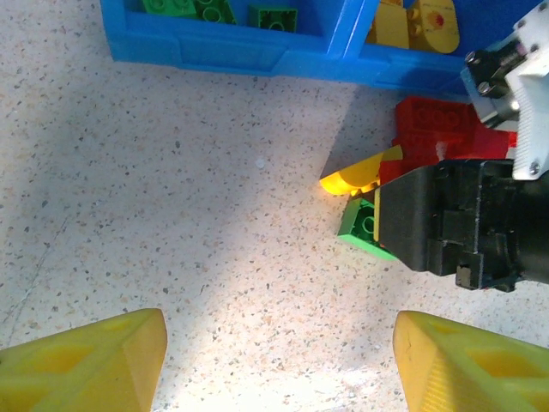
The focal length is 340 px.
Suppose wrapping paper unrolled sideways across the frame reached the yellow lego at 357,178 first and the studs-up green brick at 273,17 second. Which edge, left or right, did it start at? right
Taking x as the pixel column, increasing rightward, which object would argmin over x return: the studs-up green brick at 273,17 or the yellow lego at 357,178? the studs-up green brick
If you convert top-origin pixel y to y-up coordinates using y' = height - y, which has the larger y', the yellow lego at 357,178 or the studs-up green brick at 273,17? the studs-up green brick
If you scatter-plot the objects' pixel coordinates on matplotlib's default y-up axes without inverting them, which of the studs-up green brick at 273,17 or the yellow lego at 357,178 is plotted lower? the studs-up green brick
